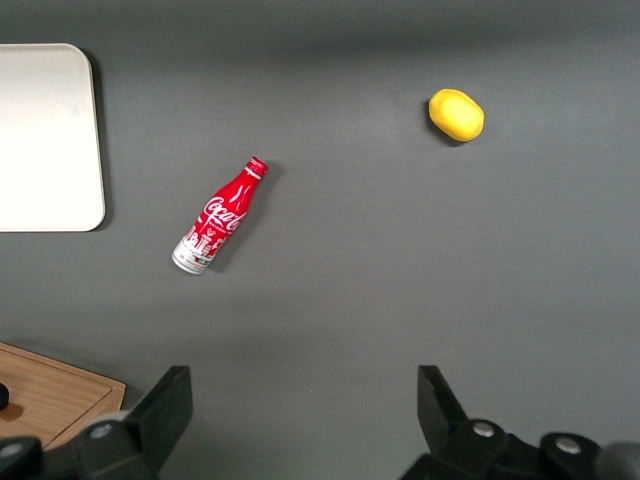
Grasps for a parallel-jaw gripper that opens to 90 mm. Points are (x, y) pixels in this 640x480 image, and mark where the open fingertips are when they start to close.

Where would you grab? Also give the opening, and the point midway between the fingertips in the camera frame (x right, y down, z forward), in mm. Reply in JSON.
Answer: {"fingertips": [[204, 200], [244, 229]], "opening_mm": 73, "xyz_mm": [-149, -38, 574]}

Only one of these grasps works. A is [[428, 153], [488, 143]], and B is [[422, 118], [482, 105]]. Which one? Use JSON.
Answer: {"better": "B", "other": "slips"}

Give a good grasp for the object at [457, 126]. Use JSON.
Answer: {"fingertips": [[436, 137], [471, 95]]}

